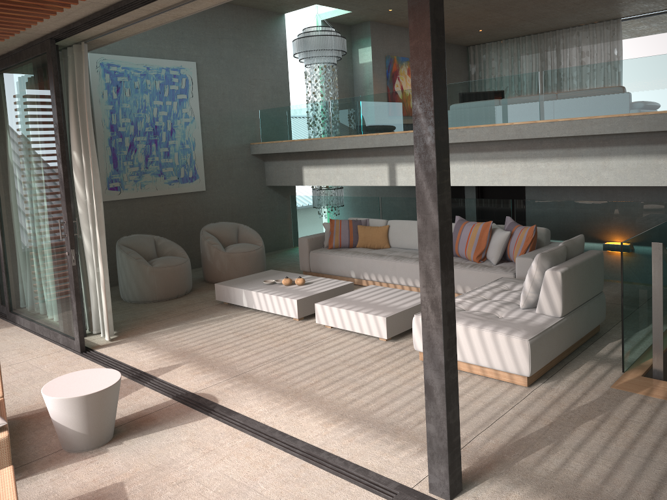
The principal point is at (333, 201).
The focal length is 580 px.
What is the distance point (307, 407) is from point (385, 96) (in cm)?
520

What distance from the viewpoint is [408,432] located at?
11.7 feet

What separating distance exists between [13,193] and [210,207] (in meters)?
3.51

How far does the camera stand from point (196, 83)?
9.15m

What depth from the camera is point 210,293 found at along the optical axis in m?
7.47

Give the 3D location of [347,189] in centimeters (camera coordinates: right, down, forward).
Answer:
(27, -25, 1122)

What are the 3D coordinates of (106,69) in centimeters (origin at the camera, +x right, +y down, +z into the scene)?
(-318, -185, 808)

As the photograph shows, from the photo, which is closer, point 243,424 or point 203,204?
point 243,424

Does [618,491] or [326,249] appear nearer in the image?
[618,491]

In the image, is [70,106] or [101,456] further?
[70,106]

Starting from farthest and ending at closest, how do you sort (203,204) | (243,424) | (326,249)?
(203,204) > (326,249) > (243,424)

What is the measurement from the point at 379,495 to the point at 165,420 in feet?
5.64

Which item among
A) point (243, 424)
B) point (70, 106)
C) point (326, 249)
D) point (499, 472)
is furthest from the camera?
point (326, 249)

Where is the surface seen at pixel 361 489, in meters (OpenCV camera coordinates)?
(0.15, 1.52, 3.04)

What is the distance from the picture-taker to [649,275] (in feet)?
15.4

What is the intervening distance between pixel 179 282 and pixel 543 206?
4761 millimetres

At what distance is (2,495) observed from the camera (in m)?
2.67

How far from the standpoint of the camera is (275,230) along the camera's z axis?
34.4ft

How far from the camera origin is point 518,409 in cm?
379

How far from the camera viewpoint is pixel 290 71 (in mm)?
10852

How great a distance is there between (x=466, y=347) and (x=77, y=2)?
357cm

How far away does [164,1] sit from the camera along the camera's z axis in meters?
4.33

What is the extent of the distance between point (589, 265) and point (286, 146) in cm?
559
